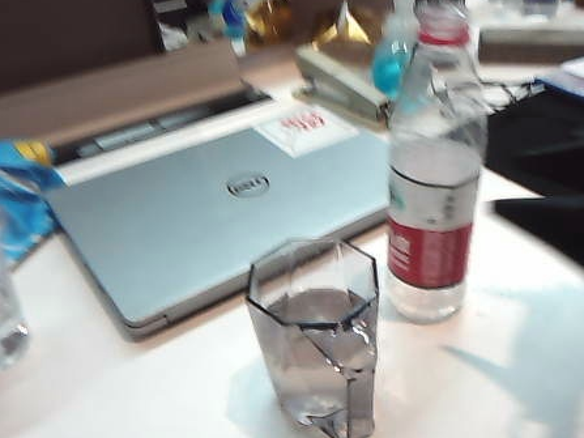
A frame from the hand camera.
**how wide would u say the grey-tinted mug at 318,337 is
Reply in plain English.**
From the image, the width of the grey-tinted mug at 318,337 is estimated at 6.9 cm.

**In the real world, how long is the grey-tinted mug at 318,337? Reply in plain English.**
A ruler laid along the grey-tinted mug at 318,337 would read about 11.8 cm.

**Which of these two is further from the camera: the grey-tinted mug at 318,337, the closed silver laptop at 212,208? Reply in plain English.**
Measured from the camera, the farther of the grey-tinted mug at 318,337 and the closed silver laptop at 212,208 is the closed silver laptop.

